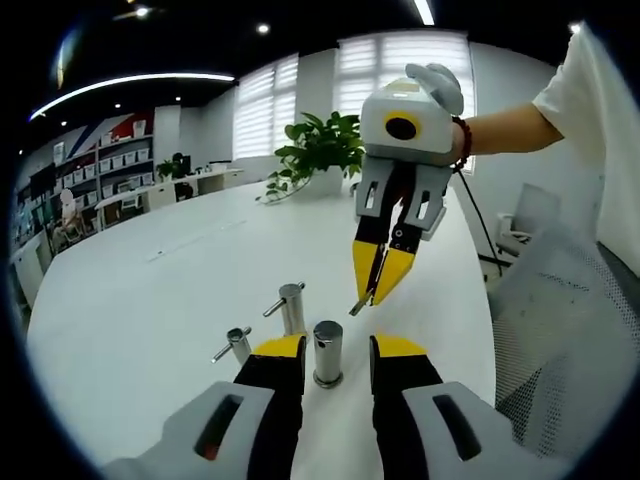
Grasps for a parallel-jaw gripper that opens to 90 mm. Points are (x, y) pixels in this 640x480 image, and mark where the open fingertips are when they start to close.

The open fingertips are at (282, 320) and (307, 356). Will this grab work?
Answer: No

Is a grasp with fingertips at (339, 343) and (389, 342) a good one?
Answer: No

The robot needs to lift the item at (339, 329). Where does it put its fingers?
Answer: [[300, 354], [354, 355]]

